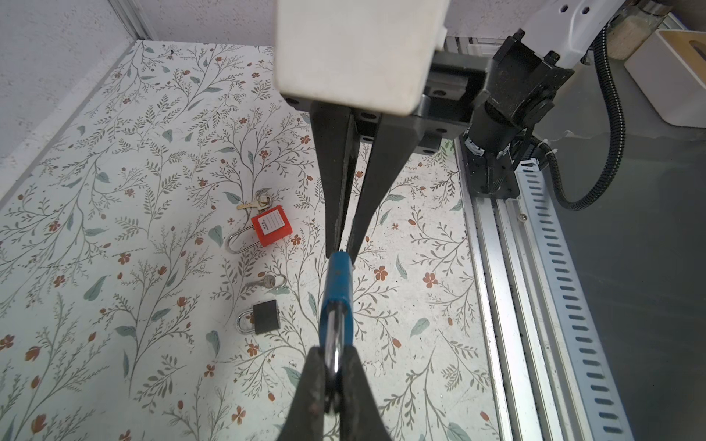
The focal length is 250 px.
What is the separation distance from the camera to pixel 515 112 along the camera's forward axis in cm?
31.0

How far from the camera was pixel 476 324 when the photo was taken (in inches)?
11.59

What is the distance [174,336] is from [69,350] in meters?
0.122

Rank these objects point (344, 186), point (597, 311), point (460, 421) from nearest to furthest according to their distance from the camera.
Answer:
point (344, 186)
point (460, 421)
point (597, 311)

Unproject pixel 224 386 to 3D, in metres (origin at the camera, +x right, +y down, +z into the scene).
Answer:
(-0.117, 0.173, 0.271)

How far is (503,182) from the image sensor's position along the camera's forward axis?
1.226 ft

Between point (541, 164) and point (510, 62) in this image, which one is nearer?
point (510, 62)

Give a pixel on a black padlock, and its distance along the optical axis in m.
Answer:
(264, 317), 0.293 m

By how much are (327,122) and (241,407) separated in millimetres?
287

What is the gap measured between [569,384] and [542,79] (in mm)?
312

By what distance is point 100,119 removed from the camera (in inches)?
18.48

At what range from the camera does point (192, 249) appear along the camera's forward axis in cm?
34.5

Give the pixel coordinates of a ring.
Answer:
(267, 282)

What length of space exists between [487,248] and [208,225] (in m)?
0.394

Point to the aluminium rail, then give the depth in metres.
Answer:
(497, 290), 0.312 metres

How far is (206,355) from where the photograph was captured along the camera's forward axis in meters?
0.285

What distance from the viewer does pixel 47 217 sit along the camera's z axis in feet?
1.226

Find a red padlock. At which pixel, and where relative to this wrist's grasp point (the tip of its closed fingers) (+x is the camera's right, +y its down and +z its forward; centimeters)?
[272, 226], offset (-8.0, -4.1, 24.2)

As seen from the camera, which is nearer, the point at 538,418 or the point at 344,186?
the point at 344,186

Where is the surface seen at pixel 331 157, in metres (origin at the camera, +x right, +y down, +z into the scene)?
(0.000, -0.028, 0.123)

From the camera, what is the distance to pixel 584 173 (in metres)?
0.387
